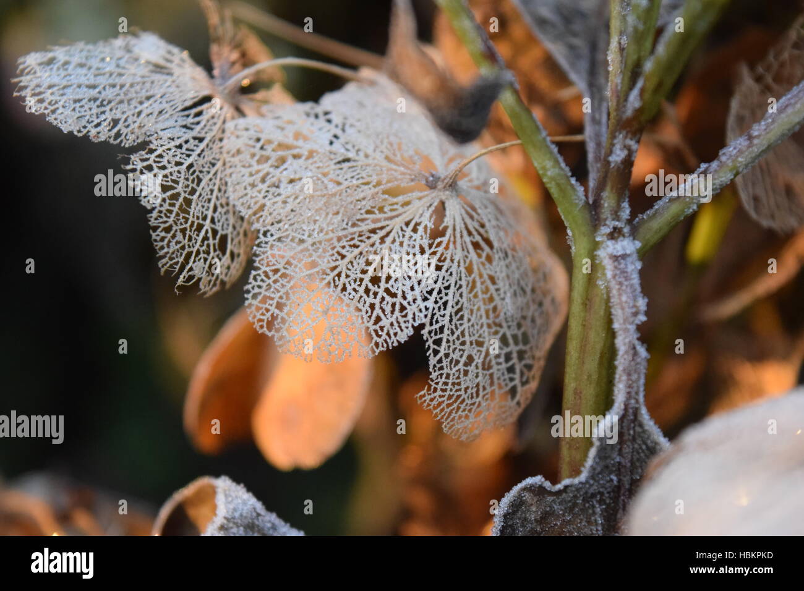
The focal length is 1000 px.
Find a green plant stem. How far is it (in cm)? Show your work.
Location: (586, 358)
Opposite edges: (575, 475), (592, 248)
Size in pixels = √((592 − 575)² + (475 − 248)²) = 228 px
Real size ≈ 2.5 cm
Depth = focal length × real size / size in pixels = 1000 × 2.5 / 228 = 11.0 cm
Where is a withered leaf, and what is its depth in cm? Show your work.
Location: (218, 511)
Opposite edges: (161, 507), (303, 532)
Size in pixels = √((303 − 161)² + (532 − 507)²) = 144 px
Real size ≈ 1.7 cm
Depth = focal length × real size / size in pixels = 1000 × 1.7 / 144 = 11.8 cm
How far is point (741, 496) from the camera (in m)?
0.094
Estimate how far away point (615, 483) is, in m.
0.109
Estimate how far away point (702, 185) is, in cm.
10.5
